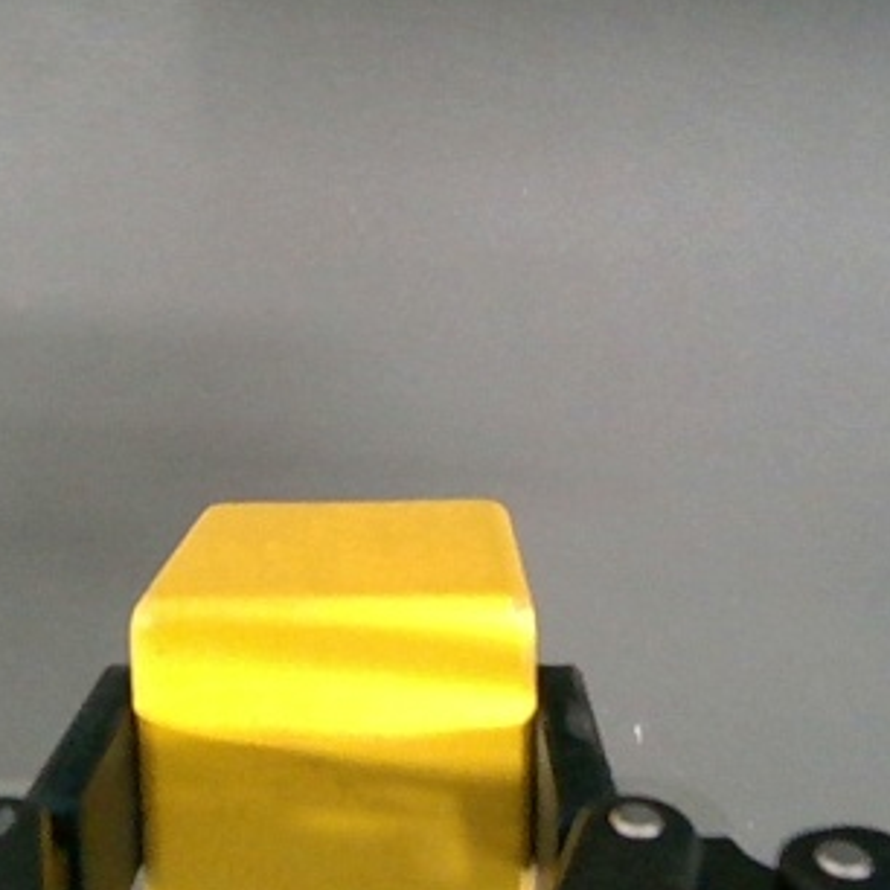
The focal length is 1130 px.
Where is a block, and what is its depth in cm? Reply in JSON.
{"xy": [335, 731], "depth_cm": 13.6}
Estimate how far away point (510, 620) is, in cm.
13.7
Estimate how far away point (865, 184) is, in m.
0.427
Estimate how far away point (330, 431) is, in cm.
45.1
